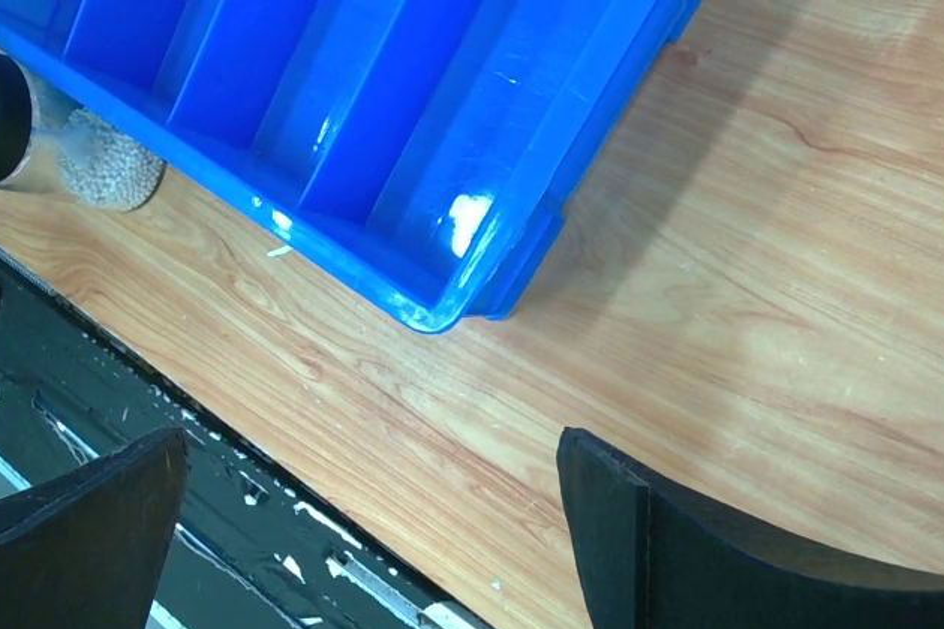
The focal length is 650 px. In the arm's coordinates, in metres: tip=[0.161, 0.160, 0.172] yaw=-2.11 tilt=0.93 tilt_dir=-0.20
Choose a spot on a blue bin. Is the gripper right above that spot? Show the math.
Blue bin: at (390, 123)
Going straight down, the gripper lands at: (527, 394)
Gap right in the image ≈ -0.059 m
Gap up in the image ≈ 0.126 m
Image right, in the arm's axes = (cos(yaw), sin(yaw)) = (cos(-2.11), sin(-2.11)) = (-0.513, -0.858)
Image up, in the arm's axes = (-sin(yaw), cos(yaw)) = (0.858, -0.513)
Move = gap right × image right + gap up × image up = -0.059 × (-0.513, -0.858) + 0.126 × (0.858, -0.513) = (0.138, -0.014) m
New position = tip + move = (0.161, 0.160) + (0.138, -0.014) = (0.299, 0.146) m
Distance to move = √(0.138² + (-0.014)²) = 0.139 m
Lined up (within 0.02 m)? 0.139 ≥ 0.02, so no
